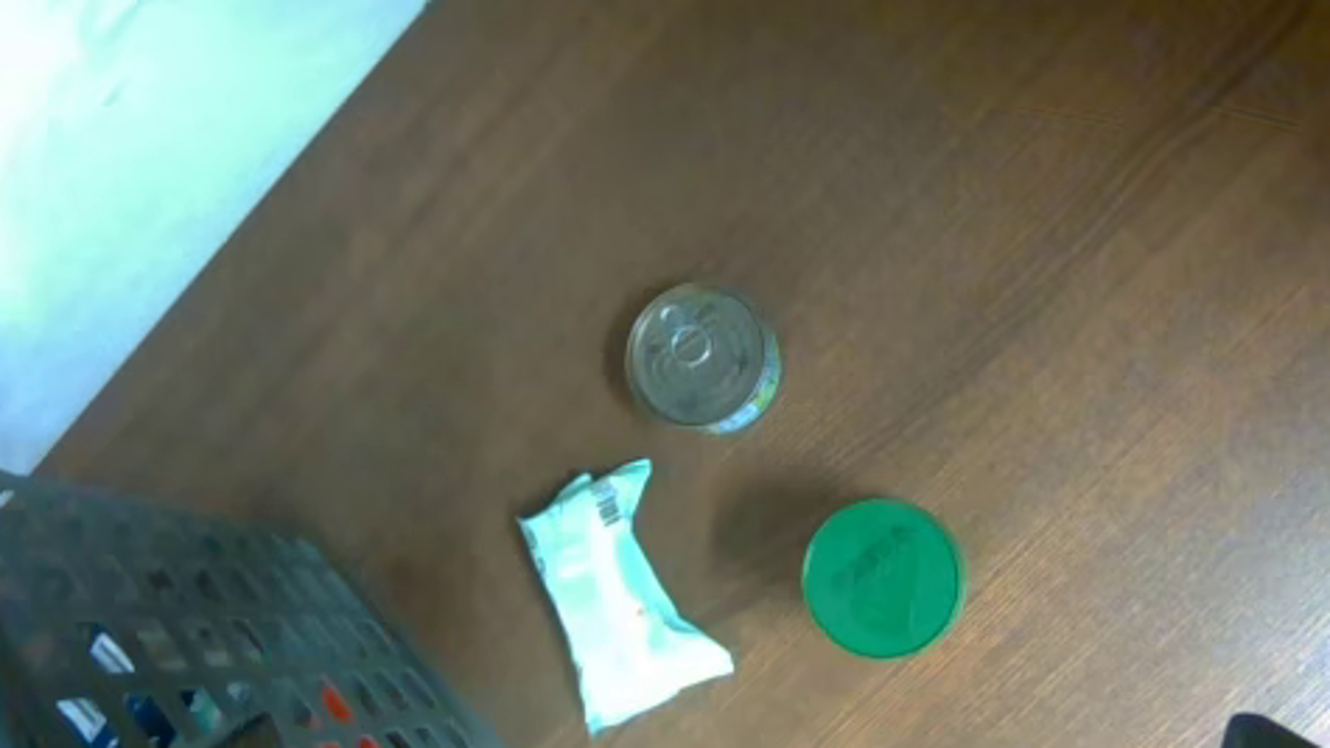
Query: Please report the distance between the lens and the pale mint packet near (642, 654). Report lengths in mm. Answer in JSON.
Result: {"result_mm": 452}
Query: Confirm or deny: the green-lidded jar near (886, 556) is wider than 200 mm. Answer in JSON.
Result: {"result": false}
